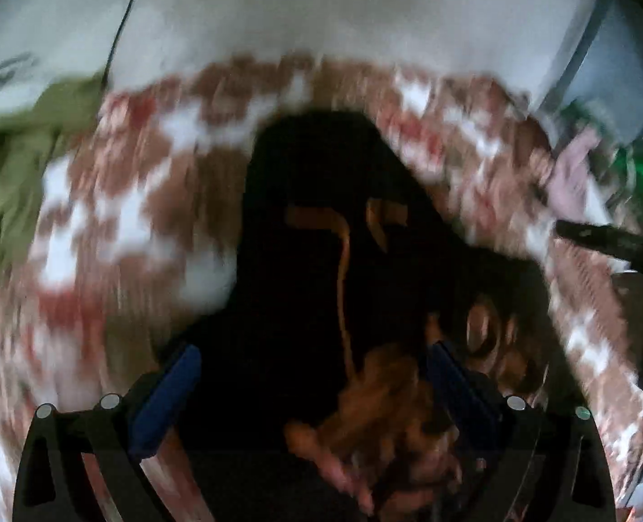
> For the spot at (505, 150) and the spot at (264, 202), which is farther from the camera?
The spot at (505, 150)
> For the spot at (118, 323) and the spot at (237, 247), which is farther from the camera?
The spot at (237, 247)
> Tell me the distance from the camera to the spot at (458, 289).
33.3 centimetres
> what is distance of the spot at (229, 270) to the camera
31.5 centimetres
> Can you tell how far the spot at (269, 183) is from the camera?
35.6 centimetres
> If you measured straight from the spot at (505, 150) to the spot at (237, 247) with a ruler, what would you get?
69.7 centimetres
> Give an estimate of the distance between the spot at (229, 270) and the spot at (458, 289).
29.0 centimetres
